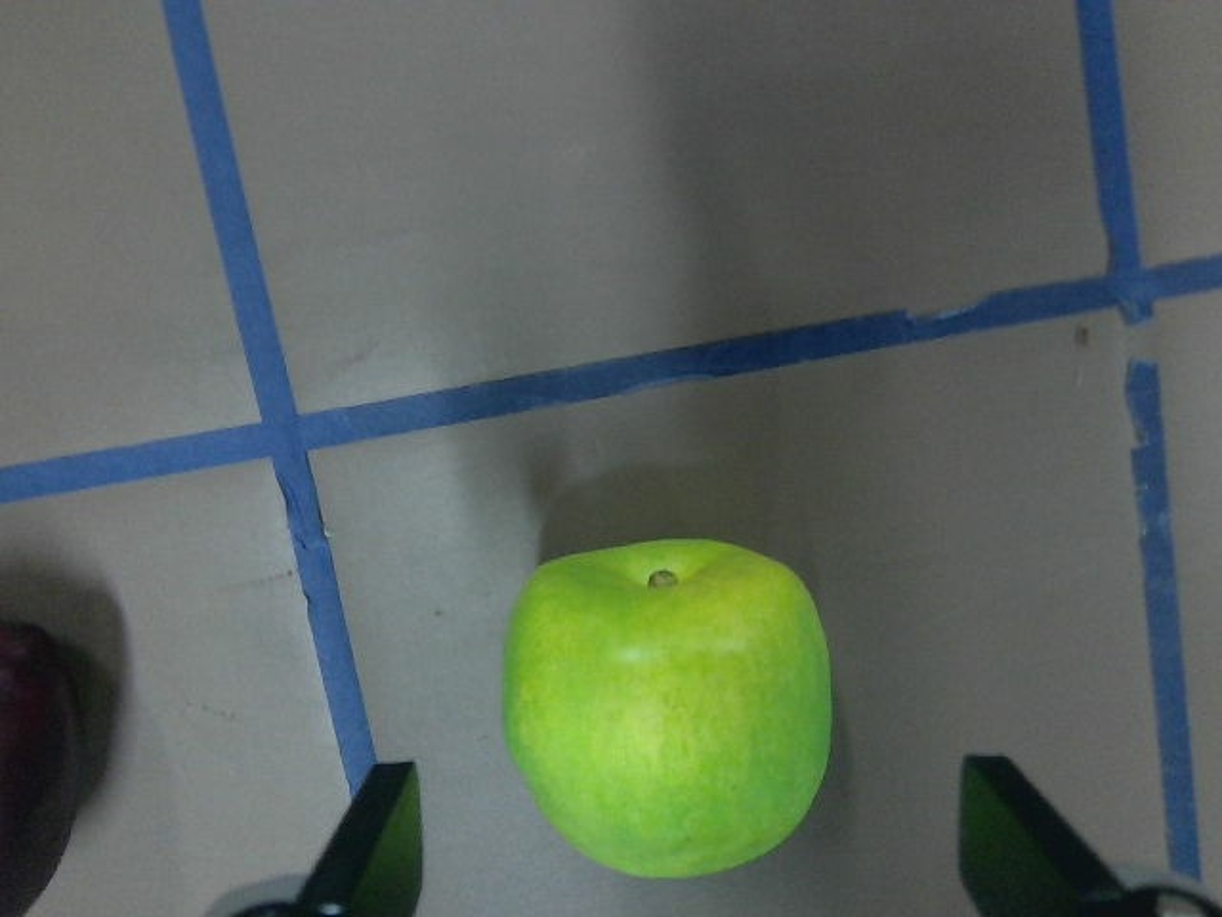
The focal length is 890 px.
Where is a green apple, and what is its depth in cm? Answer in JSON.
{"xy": [669, 679], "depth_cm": 18.5}
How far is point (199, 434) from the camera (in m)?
0.24
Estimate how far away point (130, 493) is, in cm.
24.4
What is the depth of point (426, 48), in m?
0.23
